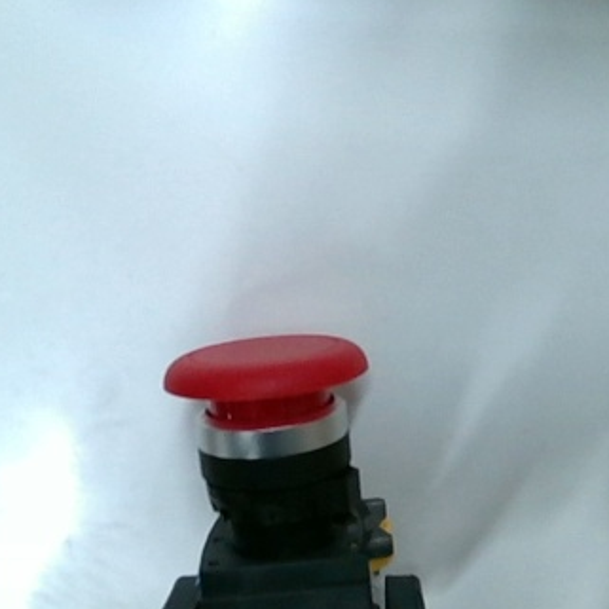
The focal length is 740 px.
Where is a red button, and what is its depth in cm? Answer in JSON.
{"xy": [266, 376], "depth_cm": 14.9}
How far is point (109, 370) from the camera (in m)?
0.219
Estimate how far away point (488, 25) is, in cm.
19.6
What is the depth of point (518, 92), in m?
0.200
